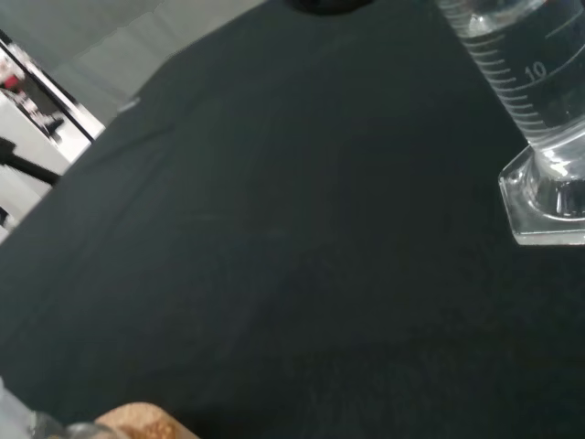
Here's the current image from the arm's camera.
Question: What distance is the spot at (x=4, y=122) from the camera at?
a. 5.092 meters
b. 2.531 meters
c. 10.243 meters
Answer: b

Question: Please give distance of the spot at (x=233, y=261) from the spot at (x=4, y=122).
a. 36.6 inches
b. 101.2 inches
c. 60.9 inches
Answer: b

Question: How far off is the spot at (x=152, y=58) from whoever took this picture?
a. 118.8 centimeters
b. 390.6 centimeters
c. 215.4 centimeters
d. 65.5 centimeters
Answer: c

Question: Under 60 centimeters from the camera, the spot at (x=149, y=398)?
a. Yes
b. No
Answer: a

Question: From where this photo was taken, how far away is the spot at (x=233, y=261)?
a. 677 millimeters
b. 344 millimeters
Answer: b

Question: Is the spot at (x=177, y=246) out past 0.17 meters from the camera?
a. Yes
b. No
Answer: a

